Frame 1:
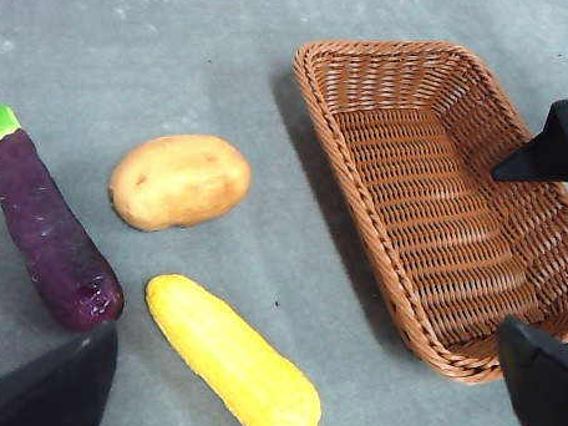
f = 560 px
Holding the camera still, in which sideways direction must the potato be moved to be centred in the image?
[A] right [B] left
[A]
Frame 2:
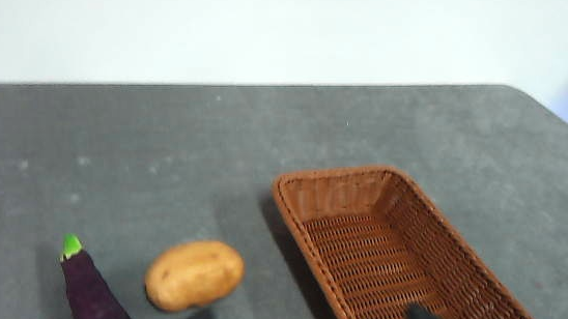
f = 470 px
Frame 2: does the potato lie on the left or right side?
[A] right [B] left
[B]
